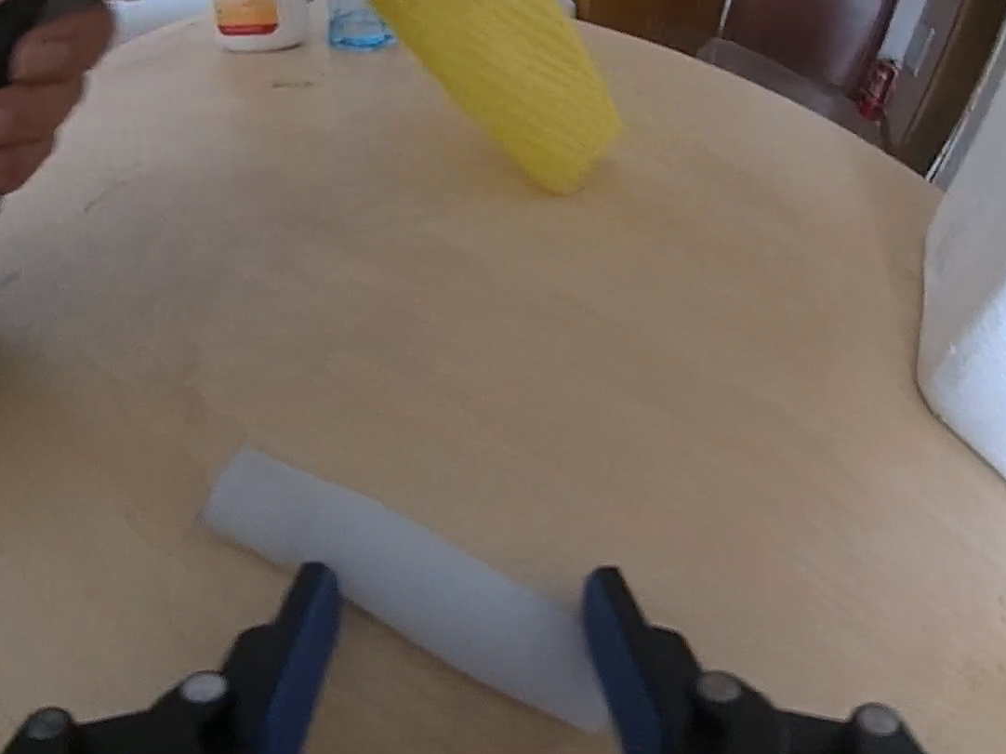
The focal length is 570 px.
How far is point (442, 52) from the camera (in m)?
0.17
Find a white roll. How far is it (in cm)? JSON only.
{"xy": [403, 590], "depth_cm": 12.0}
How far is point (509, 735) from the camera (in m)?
0.11
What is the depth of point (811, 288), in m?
0.20
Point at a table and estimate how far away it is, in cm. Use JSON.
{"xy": [366, 358], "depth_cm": 16.4}
